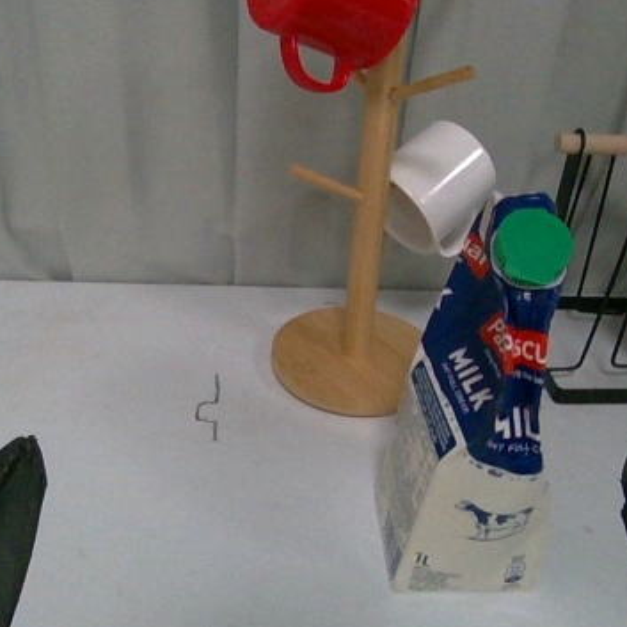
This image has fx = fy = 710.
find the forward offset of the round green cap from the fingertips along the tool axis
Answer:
The round green cap lies ahead of the gripper tips, along the gripper axis, by 175 mm.
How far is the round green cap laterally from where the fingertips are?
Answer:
Centering the tool tip on the round green cap calls for a sideways translation of 102 mm right.
